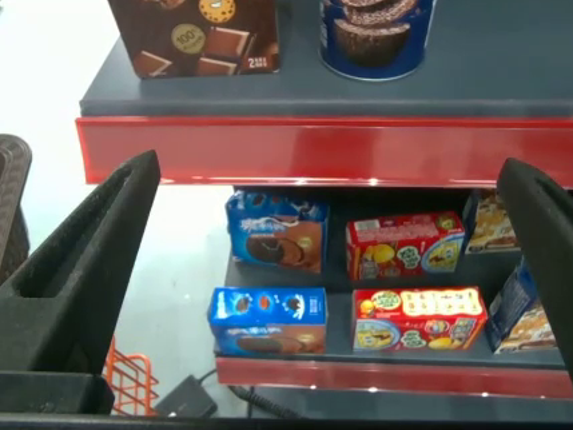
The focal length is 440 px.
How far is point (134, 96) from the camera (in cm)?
24.4
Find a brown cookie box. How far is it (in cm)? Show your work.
Position in the image: (188, 38)
Edges: (114, 13), (275, 13)
Size in the image = 275 - 114 = 161 px
Physical size ≈ 8.5 cm
Distance = focal length * physical size / size in the image = 440 * 8.5 / 161 = 23.2 cm
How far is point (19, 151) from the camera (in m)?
0.298
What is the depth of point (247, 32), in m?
0.233
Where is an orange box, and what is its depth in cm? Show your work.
Position in the image: (420, 318)
Edges: (353, 319), (486, 318)
Size in the image = sqrt((486 - 353)^2 + (319 - 318)^2) = 133 px
Physical size ≈ 14.2 cm
Distance = focal length * physical size / size in the image = 440 * 14.2 / 133 = 47.0 cm
